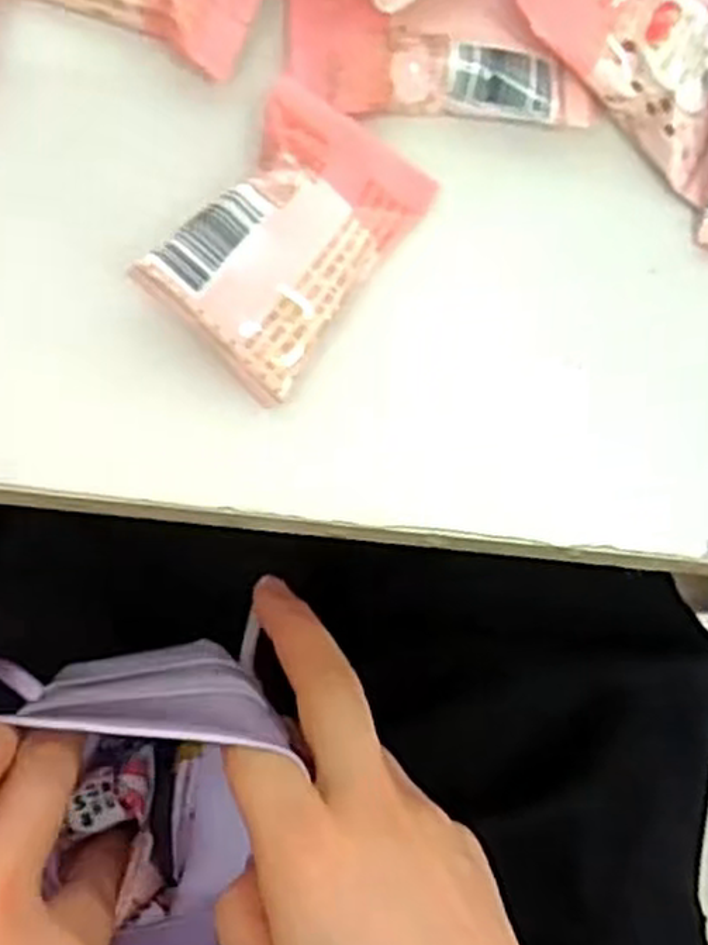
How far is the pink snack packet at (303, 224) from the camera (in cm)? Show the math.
Edge pixels: (369, 131), (204, 338)
Physical size ≈ 5.9 cm
Size in the image = sqrt((369 - 204)^2 + (338 - 131)^2) = 265 px
Focal length ≈ 1000 px
Depth = focal length * physical size / size in the image = 1000 * 5.9 / 265 = 22.3 cm
